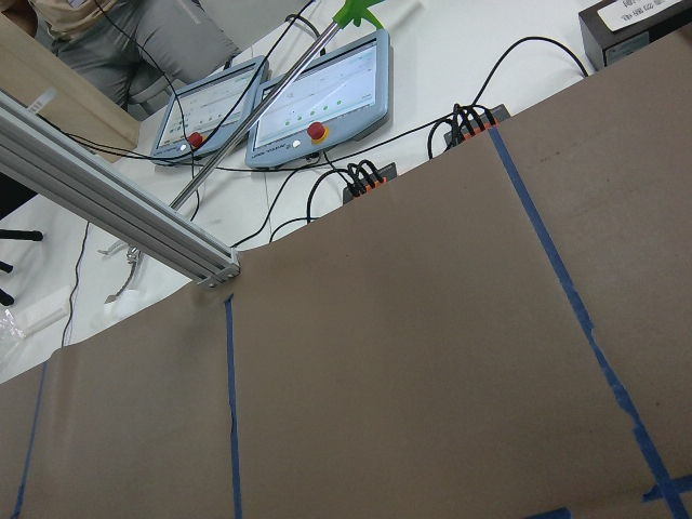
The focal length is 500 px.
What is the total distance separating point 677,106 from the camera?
1.601 feet

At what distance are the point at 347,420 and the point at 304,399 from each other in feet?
0.203

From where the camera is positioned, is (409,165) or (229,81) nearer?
(409,165)

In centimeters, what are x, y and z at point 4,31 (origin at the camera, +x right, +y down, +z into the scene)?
(-71.8, -47.4, 104.1)

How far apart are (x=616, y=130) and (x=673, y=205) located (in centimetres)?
10.4

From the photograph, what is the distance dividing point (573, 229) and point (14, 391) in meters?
0.914

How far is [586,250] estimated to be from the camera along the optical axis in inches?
18.57

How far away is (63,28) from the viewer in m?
1.389

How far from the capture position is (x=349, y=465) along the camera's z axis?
49.6cm

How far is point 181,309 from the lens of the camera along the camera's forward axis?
0.731 metres

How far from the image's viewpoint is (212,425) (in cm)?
60.7

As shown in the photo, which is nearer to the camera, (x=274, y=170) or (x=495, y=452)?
(x=495, y=452)

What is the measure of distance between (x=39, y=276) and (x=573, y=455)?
1.246 metres

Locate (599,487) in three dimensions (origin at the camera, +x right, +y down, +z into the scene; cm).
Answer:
(19.5, 17.7, 38.5)

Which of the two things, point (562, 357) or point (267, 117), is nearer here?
point (562, 357)

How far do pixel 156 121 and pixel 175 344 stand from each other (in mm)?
776

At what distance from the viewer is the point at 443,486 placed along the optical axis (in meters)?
0.443

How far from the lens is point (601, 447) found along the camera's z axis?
0.396 m

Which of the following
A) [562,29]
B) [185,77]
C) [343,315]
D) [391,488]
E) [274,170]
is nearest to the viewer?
[391,488]

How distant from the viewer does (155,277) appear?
97.6cm

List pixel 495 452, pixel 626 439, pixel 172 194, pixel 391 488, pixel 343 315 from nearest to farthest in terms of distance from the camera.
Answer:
pixel 626 439 < pixel 495 452 < pixel 391 488 < pixel 343 315 < pixel 172 194

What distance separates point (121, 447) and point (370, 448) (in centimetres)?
37.5

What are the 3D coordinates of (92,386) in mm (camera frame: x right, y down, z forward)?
(-387, 195, 757)
